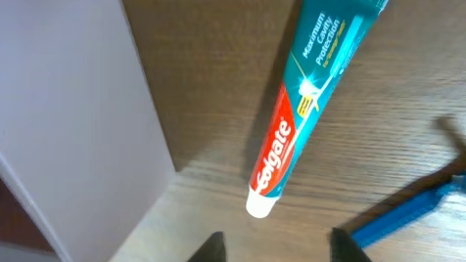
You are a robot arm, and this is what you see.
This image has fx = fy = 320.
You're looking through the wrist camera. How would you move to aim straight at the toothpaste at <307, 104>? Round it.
Right: 2 cm, up: 2 cm

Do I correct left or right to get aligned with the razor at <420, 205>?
Right

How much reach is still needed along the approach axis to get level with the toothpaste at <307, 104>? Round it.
About 8 cm

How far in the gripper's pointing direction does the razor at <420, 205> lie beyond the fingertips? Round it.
About 8 cm

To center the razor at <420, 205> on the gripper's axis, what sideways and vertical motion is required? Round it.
Right: 9 cm, down: 4 cm

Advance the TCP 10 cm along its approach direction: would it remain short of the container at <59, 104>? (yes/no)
No

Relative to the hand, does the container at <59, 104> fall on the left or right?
Left

